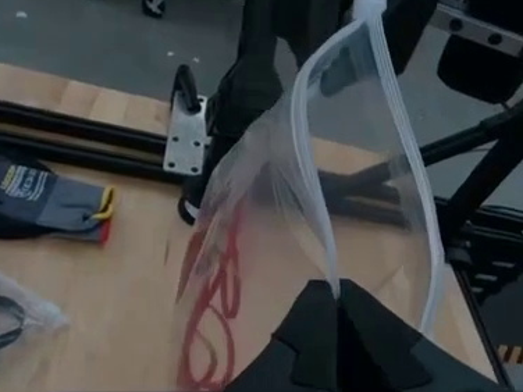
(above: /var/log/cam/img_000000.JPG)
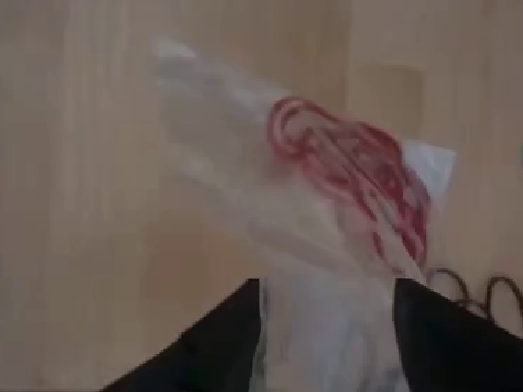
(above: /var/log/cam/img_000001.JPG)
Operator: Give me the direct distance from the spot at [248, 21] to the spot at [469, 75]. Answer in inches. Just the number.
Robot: 4.8
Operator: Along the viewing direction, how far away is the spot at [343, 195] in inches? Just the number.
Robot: 8.6
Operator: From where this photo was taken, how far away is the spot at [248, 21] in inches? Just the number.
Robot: 8.6
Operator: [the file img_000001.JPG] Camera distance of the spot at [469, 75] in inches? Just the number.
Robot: 9.5
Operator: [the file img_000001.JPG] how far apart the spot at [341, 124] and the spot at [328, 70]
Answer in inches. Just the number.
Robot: 1.1
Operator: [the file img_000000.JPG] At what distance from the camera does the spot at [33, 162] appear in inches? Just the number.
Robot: 21.1
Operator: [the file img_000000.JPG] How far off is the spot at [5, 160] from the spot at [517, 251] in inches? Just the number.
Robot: 29.9
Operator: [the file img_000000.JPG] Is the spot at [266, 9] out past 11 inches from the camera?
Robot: Yes
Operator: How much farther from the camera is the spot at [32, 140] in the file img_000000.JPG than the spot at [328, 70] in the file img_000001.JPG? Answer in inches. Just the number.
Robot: 13.6
